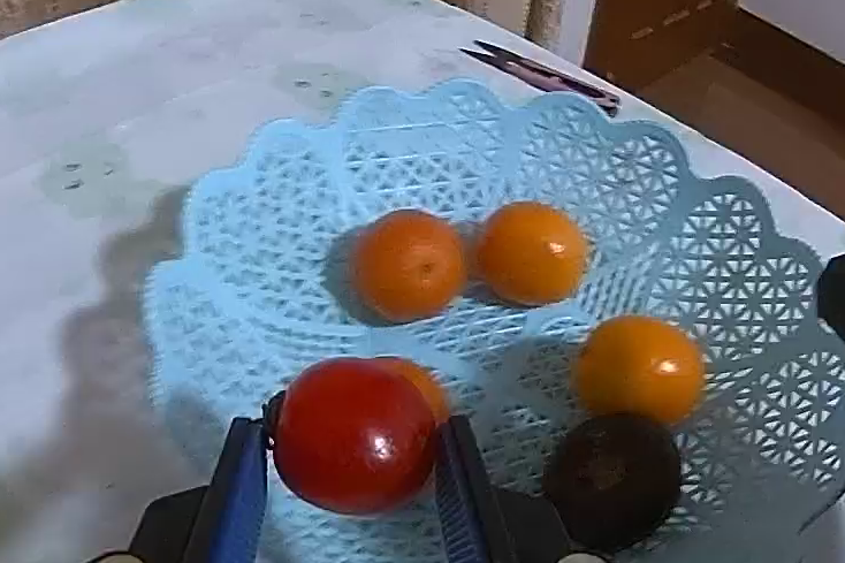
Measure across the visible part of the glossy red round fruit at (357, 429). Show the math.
Real span ≈ 2.7 cm
Opposite edges: (335, 512), (377, 358)
Span in the image = √((377 - 335)² + (512 - 358)²) = 160 px
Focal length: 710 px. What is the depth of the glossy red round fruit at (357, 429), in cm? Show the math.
Distance from the camera = focal length · real span / span in the image = 710 · 2.7 / 160 = 12.0 cm
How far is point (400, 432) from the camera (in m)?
0.113
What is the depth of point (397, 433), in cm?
11.3
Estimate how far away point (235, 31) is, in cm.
41.8
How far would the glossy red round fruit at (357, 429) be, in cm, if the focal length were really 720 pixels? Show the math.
Distance from the camera = focal length · real span / span in the image = 720 · 2.7 / 160 = 12.2 cm
